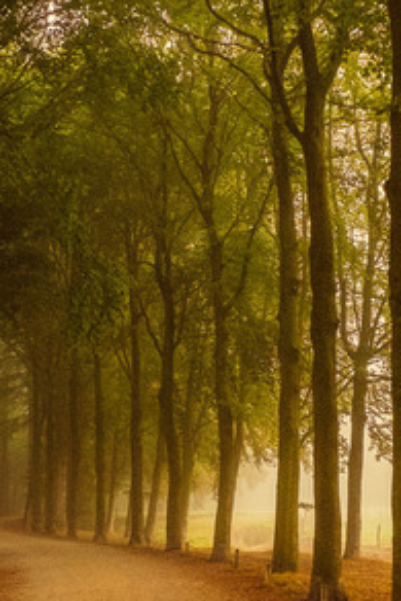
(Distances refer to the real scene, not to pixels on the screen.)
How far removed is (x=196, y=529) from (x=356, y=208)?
41892 mm

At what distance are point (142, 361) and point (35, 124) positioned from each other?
18650 mm

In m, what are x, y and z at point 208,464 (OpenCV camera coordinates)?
(0.38, 8.77, 47.96)

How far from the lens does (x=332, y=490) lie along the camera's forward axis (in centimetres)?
1740

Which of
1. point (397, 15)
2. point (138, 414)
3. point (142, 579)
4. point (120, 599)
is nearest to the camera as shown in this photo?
point (397, 15)

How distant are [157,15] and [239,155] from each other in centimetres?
1090

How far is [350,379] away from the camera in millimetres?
29800

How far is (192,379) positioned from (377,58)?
2049 centimetres

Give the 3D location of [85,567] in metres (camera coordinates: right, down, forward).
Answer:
(-3.23, 7.42, 24.54)

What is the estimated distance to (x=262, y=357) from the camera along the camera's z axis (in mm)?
27368

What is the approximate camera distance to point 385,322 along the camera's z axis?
31414 millimetres

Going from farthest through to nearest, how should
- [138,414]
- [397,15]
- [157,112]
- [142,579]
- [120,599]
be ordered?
[138,414]
[157,112]
[142,579]
[120,599]
[397,15]

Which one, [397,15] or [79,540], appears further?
[79,540]

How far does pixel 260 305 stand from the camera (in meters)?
35.0

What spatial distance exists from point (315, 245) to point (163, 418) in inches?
618

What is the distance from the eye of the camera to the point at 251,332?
2821cm

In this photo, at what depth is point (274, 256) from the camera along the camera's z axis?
3021cm

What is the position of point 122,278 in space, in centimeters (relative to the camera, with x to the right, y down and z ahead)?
(-172, -47, 1927)

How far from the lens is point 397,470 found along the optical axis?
12.7 meters

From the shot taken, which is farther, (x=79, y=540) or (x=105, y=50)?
(x=79, y=540)

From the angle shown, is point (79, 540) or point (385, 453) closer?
point (385, 453)

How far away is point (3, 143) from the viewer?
18.9 metres

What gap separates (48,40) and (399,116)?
1102cm
